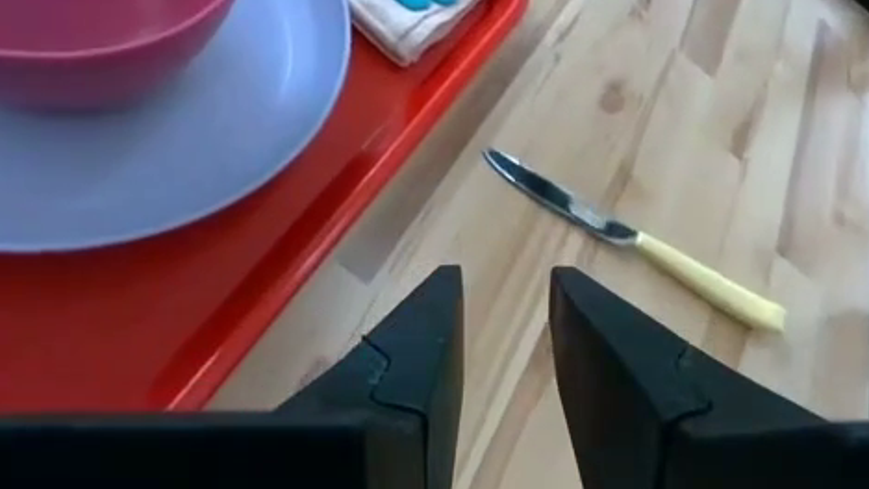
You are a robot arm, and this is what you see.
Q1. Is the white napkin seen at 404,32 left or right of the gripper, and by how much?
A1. From here, 4.3 cm left.

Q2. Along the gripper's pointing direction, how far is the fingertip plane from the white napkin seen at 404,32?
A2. 26.3 cm.

